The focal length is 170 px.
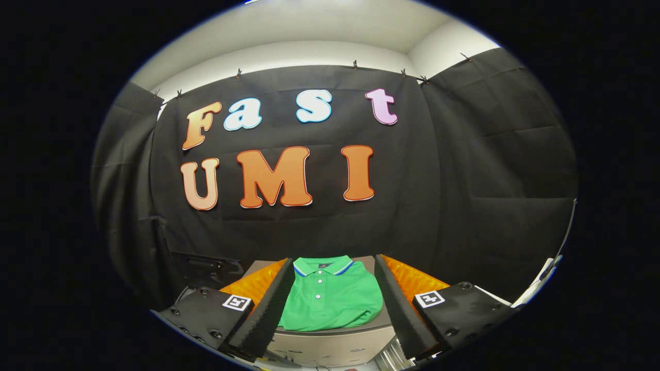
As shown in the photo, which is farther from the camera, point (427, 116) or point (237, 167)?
point (427, 116)

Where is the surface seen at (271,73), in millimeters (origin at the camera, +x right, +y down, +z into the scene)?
(-433, -911, 805)

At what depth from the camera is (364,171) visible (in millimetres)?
911

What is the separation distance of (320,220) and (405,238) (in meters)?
0.569

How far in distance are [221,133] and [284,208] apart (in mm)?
658

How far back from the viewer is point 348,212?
90.2 centimetres

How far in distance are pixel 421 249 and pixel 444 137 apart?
36.12 inches

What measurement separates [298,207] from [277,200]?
4.85 inches

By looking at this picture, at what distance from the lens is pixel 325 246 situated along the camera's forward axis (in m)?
0.885

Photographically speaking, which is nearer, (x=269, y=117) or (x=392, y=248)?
(x=269, y=117)

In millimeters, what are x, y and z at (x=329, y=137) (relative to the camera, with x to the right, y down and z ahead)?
(-27, -319, 870)

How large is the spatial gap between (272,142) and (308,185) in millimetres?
332

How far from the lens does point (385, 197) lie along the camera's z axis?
0.935 meters

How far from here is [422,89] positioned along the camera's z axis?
0.990 meters

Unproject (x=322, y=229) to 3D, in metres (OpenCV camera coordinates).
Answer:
(-0.069, 0.258, 0.880)

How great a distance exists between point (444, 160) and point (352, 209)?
0.746 metres

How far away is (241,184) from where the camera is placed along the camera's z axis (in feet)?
2.625

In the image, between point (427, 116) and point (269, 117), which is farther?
point (427, 116)

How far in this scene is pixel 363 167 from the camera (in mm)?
910

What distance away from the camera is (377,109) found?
92.1 cm

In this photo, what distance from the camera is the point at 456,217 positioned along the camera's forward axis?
0.868 metres
